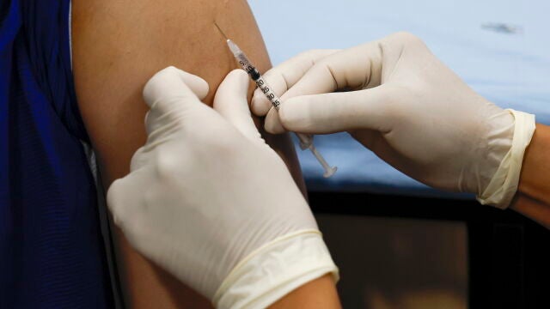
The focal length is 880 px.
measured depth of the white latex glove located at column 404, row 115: 60.1 cm
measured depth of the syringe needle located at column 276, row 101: 59.1 cm
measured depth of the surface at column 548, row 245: 72.0 cm
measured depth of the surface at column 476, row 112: 61.5 cm
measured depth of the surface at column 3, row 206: 54.9 cm
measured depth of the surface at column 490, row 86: 69.4 cm
